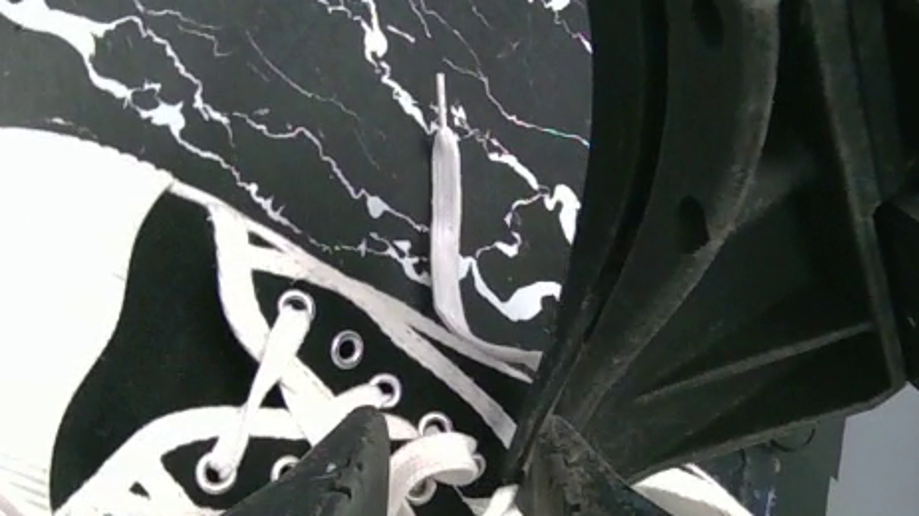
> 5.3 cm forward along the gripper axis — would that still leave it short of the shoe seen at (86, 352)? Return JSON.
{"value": false}
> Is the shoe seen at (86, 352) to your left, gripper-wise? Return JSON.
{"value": true}
